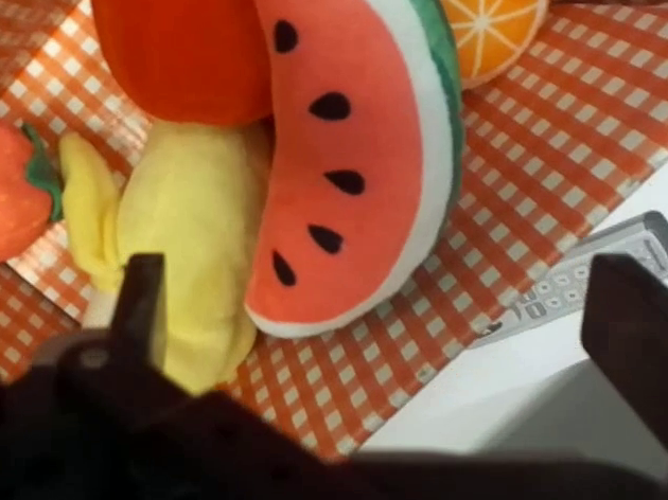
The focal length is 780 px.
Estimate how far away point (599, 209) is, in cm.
21.1
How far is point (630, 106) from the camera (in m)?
0.22
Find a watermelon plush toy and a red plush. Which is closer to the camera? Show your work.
Watermelon plush toy: at (348, 4), depth ≈ 18.6 cm
Red plush: at (178, 25), depth ≈ 22.5 cm
Comparison: 18.6 < 22.5
Closer to the camera: watermelon plush toy
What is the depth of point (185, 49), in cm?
22.9
